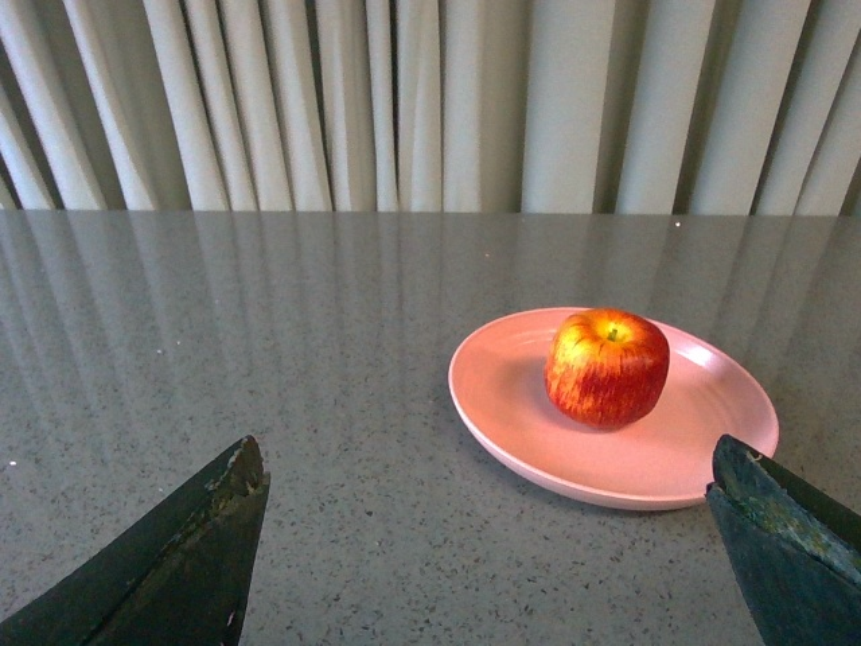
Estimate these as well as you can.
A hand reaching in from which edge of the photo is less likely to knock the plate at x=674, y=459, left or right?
Left.
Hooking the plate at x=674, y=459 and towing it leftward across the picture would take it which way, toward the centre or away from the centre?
Toward the centre.
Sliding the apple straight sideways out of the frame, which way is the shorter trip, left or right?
Right.
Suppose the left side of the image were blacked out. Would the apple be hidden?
No.
